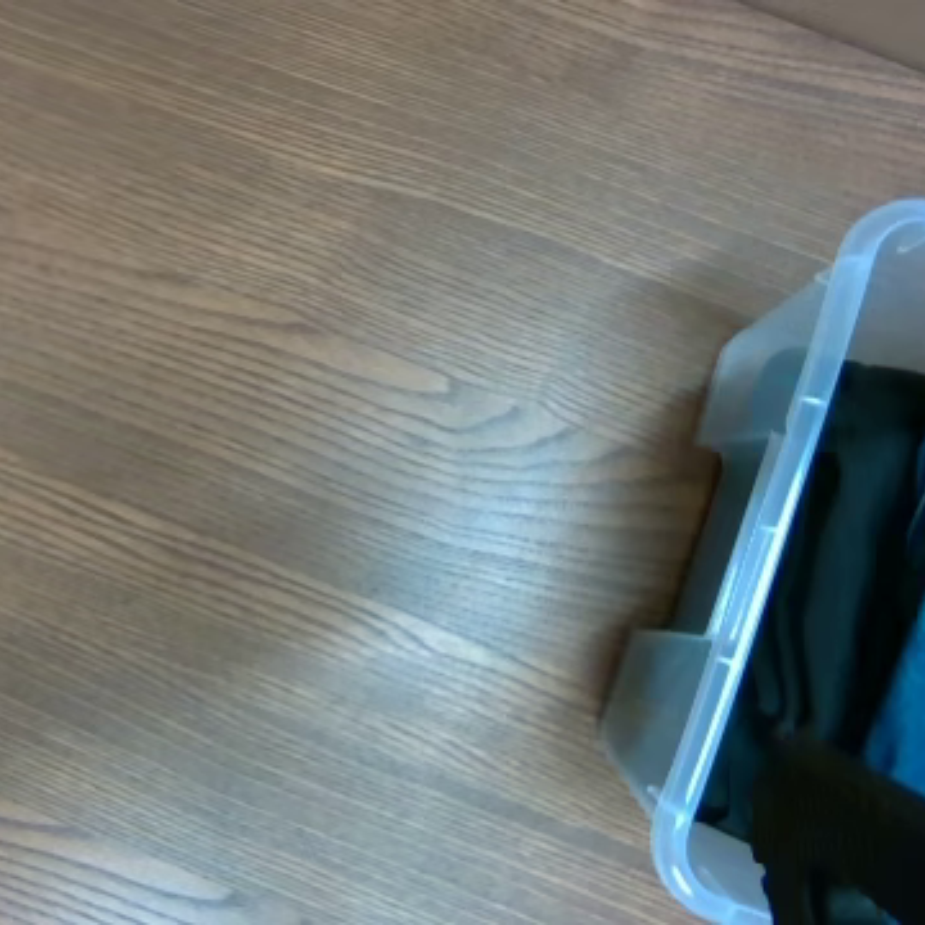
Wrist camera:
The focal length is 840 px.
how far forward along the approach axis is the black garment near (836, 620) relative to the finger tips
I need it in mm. ~191 mm
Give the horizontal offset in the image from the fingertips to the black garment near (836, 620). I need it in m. Right: 0.189 m
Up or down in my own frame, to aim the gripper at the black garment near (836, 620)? Down
